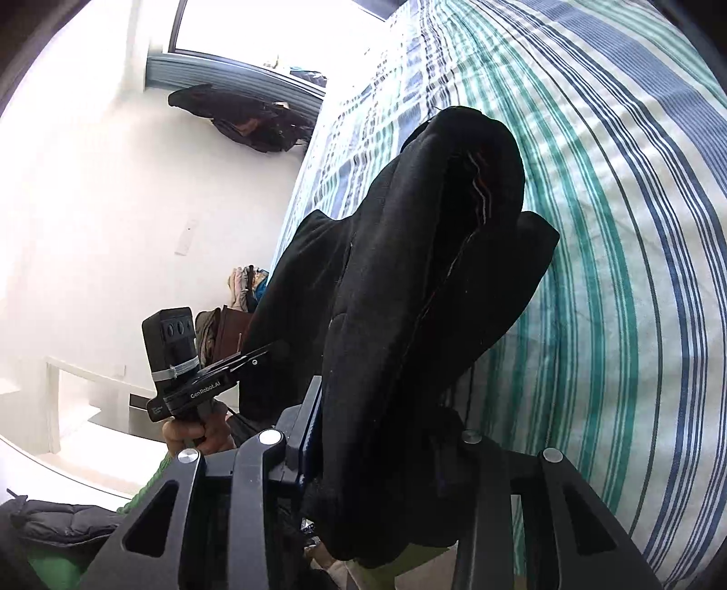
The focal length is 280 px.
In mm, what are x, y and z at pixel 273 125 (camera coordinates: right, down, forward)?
(-814, -1600, 1898)

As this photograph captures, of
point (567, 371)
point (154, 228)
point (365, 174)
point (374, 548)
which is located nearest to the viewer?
point (374, 548)

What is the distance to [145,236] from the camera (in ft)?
4.998

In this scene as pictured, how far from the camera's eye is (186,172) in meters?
1.713

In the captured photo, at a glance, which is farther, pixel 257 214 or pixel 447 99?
pixel 257 214

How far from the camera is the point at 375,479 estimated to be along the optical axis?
8.3 centimetres

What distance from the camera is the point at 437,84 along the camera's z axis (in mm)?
295

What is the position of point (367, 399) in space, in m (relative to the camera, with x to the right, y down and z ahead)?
(0.000, 0.026, 0.079)

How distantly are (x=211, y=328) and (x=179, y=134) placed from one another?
1801 mm

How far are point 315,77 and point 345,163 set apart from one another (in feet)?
9.235

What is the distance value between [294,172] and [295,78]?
3.607 feet

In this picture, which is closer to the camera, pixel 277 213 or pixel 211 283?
pixel 211 283

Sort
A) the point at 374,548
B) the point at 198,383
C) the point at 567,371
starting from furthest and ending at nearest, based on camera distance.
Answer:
the point at 198,383 > the point at 567,371 > the point at 374,548

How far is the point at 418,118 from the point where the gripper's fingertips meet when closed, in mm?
359

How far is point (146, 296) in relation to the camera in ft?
4.981

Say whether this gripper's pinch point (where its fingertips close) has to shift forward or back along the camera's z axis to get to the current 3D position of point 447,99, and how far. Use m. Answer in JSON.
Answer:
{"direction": "forward", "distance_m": 0.137}

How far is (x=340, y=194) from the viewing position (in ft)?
1.547

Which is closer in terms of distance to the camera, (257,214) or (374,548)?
(374,548)

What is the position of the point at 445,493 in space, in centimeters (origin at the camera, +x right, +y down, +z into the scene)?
(2.2, 5.1, 6.4)

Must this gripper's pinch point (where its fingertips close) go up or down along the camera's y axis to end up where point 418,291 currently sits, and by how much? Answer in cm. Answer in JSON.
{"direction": "up", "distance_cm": 4.3}

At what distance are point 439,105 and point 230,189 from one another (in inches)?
87.18

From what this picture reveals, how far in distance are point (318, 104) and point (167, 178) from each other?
5.003 feet

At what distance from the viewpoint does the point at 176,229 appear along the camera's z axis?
1.678 meters

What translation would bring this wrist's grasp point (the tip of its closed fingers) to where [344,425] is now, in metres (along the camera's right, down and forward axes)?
(-0.009, -0.002, -0.048)

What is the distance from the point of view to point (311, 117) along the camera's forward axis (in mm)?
2120

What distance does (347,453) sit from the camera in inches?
3.08

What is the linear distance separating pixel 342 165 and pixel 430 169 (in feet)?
1.685
